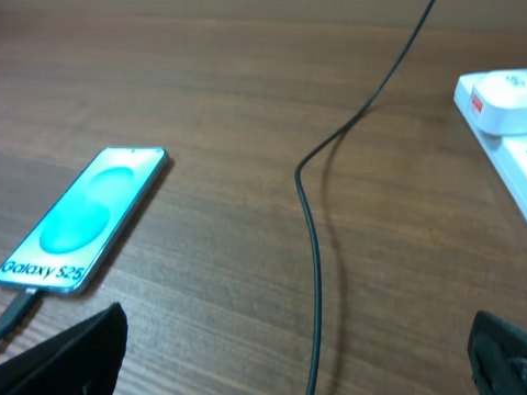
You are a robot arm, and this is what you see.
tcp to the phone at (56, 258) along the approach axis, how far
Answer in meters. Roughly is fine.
Approximately 0.13 m.
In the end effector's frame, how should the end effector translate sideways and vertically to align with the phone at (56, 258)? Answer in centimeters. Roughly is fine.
Left 16 cm, then down 7 cm.
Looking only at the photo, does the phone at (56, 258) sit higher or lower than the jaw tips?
Higher.
